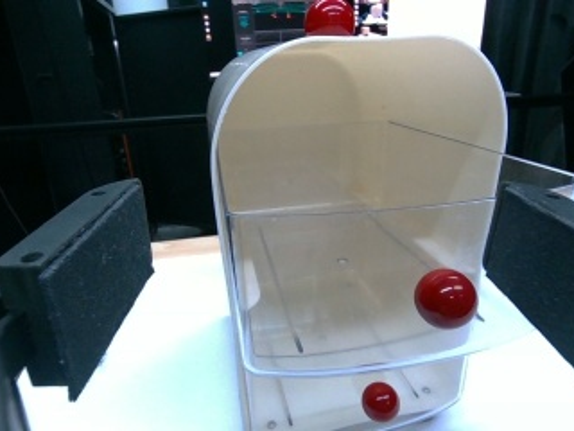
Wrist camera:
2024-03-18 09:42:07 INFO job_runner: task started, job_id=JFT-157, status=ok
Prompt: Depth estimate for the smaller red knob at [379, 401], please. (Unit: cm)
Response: 17.8 cm

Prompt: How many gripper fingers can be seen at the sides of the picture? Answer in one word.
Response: Two

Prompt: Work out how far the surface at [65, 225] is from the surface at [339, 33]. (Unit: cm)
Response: 16.7 cm

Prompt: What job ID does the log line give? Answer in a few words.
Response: JFT-157

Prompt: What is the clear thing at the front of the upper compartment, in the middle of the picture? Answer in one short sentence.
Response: It is a transparent plastic drawer.

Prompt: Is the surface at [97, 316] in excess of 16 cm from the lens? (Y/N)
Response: N

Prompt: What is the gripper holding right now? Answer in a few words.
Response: Nothing, it's open

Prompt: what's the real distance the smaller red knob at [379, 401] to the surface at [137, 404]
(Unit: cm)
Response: 16.7 cm

